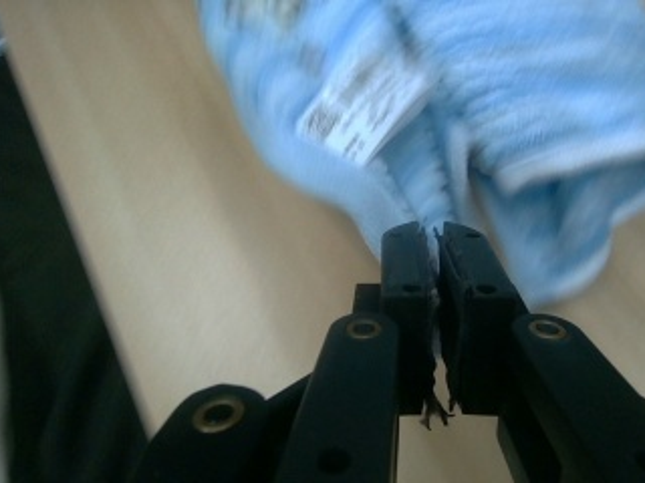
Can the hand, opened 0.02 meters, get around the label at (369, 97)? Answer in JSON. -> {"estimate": false}
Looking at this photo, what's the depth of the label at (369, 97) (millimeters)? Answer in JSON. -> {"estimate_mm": 136}
